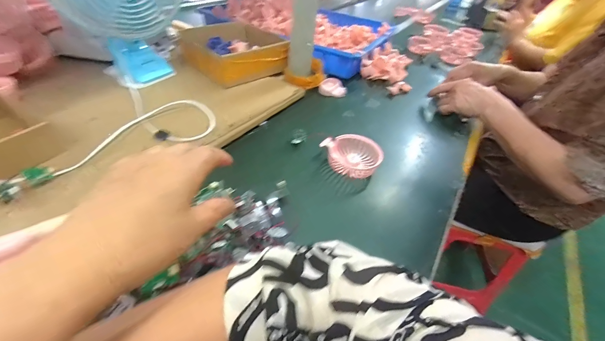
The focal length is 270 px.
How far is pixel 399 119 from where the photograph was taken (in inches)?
29.07

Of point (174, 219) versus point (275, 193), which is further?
point (275, 193)

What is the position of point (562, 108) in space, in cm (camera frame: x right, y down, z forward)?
(49.5, -11.8, 51.4)

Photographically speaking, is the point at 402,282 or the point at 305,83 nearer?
the point at 402,282

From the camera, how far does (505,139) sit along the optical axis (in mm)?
544

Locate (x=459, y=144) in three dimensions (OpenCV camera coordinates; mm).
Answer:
(372, -63, 640)

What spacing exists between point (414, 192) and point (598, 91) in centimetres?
40.9

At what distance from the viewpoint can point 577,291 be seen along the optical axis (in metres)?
0.946

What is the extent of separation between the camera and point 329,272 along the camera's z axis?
206mm

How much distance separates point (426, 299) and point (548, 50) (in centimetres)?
105.6

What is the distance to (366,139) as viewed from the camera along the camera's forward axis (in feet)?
1.601

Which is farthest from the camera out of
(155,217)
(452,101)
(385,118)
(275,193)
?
(385,118)

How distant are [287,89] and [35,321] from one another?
578 mm

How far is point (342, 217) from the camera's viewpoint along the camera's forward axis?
84.9 cm

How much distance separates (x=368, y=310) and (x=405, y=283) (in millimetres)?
40

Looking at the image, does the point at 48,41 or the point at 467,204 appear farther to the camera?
the point at 467,204

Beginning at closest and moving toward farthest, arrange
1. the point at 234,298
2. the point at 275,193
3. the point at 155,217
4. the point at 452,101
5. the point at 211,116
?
the point at 155,217
the point at 234,298
the point at 275,193
the point at 211,116
the point at 452,101

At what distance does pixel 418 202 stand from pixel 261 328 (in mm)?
675

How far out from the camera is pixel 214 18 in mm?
838

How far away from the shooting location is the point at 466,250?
113.4cm

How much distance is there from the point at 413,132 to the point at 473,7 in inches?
32.82

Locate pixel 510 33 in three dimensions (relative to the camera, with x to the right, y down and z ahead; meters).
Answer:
(0.731, -0.483, 0.950)

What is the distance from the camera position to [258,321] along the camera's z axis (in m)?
0.184
